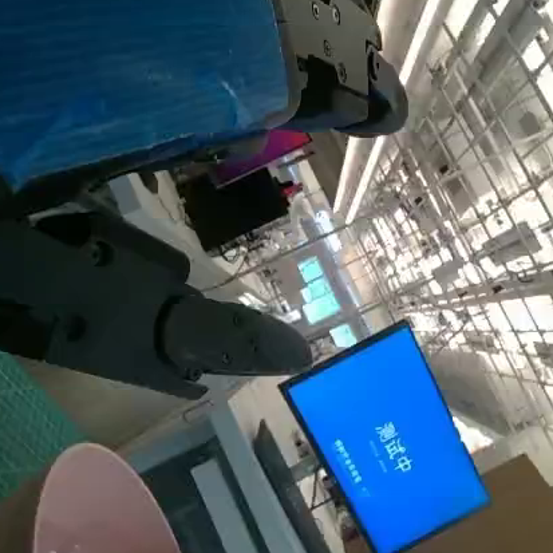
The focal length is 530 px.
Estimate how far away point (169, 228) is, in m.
1.415
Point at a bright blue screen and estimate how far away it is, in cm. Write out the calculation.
Location: (390, 454)
Endpoints: (341, 351), (438, 532)
Size in pixels = √((438 - 341)² + (532 - 351)²) = 205 px
Physical size ≈ 51.4 cm
Distance = focal length · physical size / size in pixels = 530 · 51.4 / 205 = 132.9 cm
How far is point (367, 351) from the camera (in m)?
1.247
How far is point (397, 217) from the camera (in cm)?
602.2
